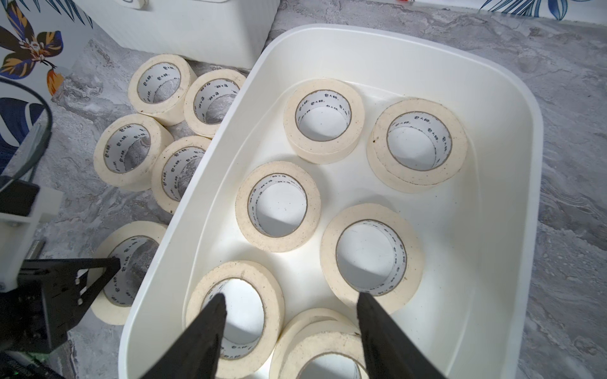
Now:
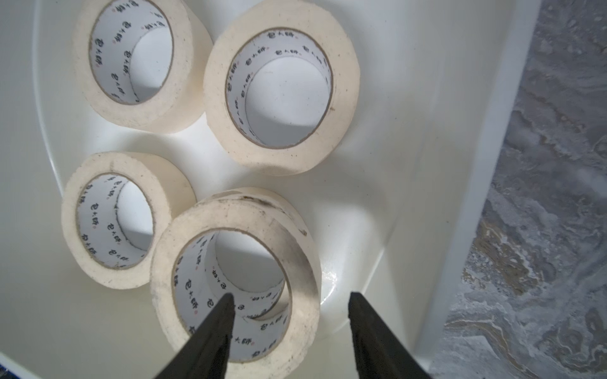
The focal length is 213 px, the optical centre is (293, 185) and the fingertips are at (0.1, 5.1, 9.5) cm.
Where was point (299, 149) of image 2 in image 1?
[381, 299]
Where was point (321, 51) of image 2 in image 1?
[399, 240]
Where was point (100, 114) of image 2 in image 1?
[244, 235]
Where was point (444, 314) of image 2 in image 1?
out of view
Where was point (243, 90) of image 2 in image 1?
[339, 242]
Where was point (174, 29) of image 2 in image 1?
[309, 201]
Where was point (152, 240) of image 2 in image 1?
[259, 340]
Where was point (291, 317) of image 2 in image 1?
out of view
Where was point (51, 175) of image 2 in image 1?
[191, 266]
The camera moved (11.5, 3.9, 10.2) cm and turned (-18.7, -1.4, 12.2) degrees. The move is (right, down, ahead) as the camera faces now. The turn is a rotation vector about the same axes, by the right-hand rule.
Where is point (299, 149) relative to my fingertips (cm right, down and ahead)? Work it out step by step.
Same point in image 1: (381, 299)
Lens distortion: small
With the camera's turn undone = (381, 299) rotated by (18.7, 1.4, -12.2) degrees = (392, 203)
Disparity in x = 392 - 299 = 93 px
Pixels from centre = 392 - 293 = 99 px
Depth = (focal length * move right - pixels from centre * move ahead) / disparity = (213 * 11.5 - 99 * 10.2) / 93 = (2449.5 - 1009.8) / 93 = 1439.7 / 93 = 15.5 cm
Right of the camera: about 0.4 cm
Down from the camera: about -2.4 cm
From the fingertips = (right, down, depth) - fingertips = (0.4, -2.4, 15.5) - (0.1, 5.1, 9.5) = (0.3, -7.5, 6.0) cm
Is that point where the fingertips would close? no
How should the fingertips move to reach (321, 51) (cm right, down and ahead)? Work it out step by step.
Same point in image 1: (399, 240)
Lens distortion: small, but non-square pixels can throw off triangulation
Depth: about 15.0 cm
Right of the camera: about 1.9 cm
Down from the camera: about -8.8 cm
From the fingertips = (right, down, depth) - fingertips = (1.9, -8.8, 15.0) - (0.1, 5.1, 9.5) = (1.8, -13.9, 5.5) cm
Is that point where the fingertips would close? no
